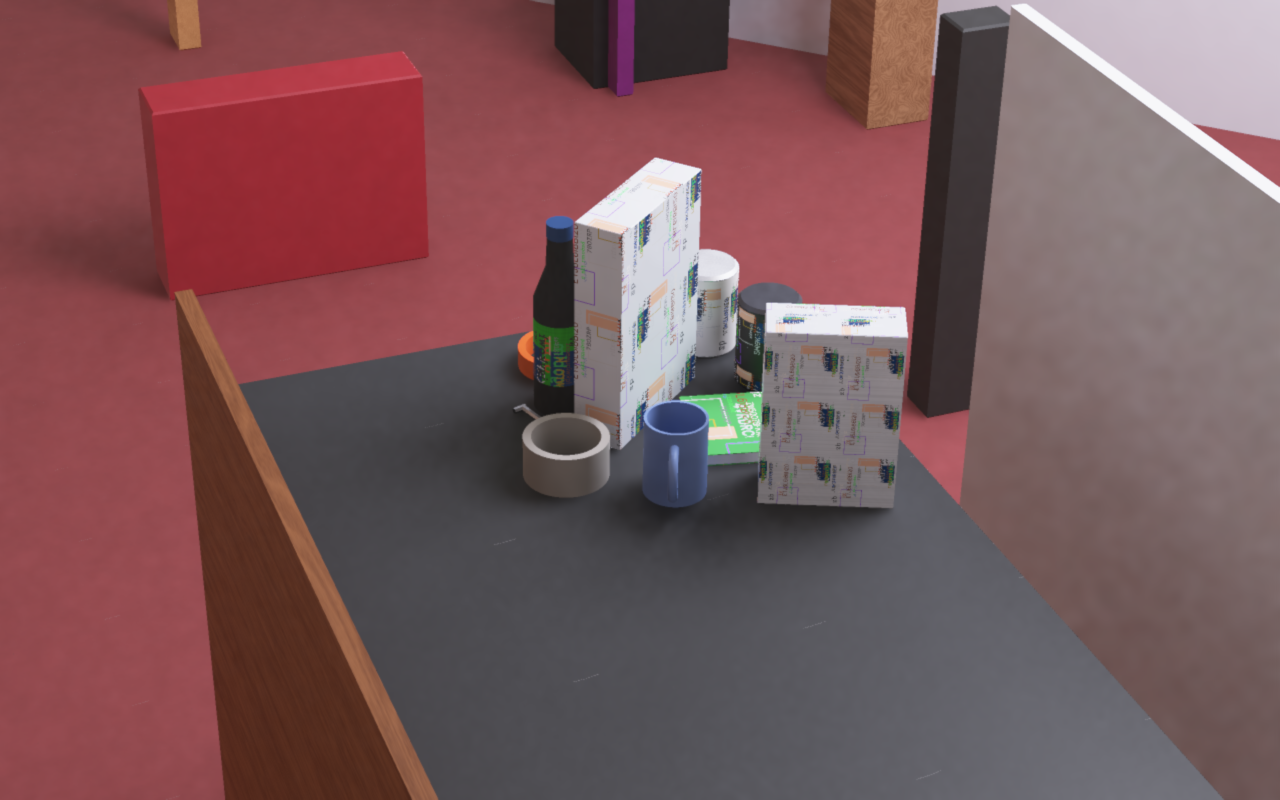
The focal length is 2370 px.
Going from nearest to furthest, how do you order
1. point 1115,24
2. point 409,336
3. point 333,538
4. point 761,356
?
1. point 333,538
2. point 761,356
3. point 409,336
4. point 1115,24

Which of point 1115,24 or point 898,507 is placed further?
point 1115,24

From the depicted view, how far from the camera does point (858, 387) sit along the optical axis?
8.039ft

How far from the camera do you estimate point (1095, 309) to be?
9.257 feet

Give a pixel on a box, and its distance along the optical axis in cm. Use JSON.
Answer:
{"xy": [831, 404], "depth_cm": 246.3}

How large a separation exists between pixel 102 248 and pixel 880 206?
155.6cm

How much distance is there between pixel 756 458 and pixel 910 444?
1.511 metres

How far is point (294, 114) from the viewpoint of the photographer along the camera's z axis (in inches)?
171.57

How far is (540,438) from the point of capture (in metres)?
2.581

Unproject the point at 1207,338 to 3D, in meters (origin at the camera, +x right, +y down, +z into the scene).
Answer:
(0.624, -0.068, 2.607)

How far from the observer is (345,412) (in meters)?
2.675

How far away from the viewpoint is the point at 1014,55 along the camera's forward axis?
2.892m

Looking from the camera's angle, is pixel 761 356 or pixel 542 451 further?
pixel 761 356

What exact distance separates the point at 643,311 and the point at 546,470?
206 mm

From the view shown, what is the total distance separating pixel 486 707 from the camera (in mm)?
2233

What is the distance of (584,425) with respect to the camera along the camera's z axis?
2.582 meters

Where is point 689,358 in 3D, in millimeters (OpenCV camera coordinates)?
(57, -48, 2722)

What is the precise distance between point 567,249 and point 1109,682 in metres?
0.750
